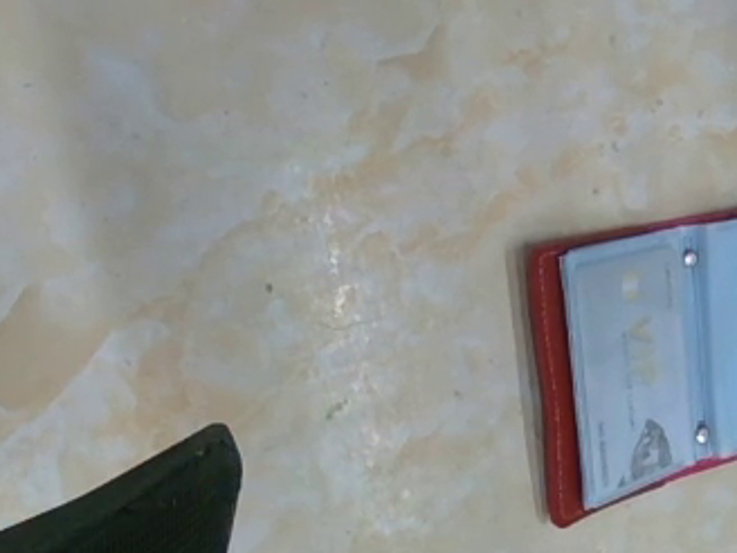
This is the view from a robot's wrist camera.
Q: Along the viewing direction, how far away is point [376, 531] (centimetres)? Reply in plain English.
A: Approximately 32.2 cm.
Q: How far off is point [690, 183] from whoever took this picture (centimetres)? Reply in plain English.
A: That's 37.4 cm.
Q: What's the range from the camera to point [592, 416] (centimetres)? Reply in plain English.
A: Looks like 34.5 cm.
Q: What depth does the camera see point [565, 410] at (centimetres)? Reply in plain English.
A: Depth: 34.2 cm.
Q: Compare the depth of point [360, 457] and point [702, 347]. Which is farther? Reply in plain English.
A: Point [702, 347] lies farther out.
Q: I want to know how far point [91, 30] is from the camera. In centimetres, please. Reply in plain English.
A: Roughly 27.9 cm from the viewpoint.
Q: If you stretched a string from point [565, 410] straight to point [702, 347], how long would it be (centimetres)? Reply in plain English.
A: Roughly 7.1 cm.
